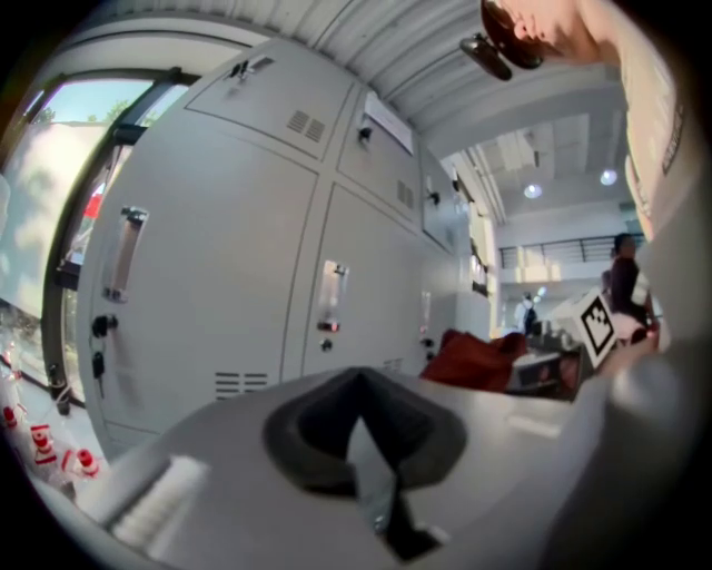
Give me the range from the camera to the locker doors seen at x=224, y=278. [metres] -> Its depth is about 0.171 metres.
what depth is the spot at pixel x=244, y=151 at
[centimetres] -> Approximately 17.9 centimetres.
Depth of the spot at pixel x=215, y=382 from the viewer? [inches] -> Depth: 6.0 inches.
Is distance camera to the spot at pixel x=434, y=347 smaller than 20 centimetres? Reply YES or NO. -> NO
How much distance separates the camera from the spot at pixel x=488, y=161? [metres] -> Looks like 3.123 metres.
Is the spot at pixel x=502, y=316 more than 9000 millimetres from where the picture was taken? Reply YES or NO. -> NO
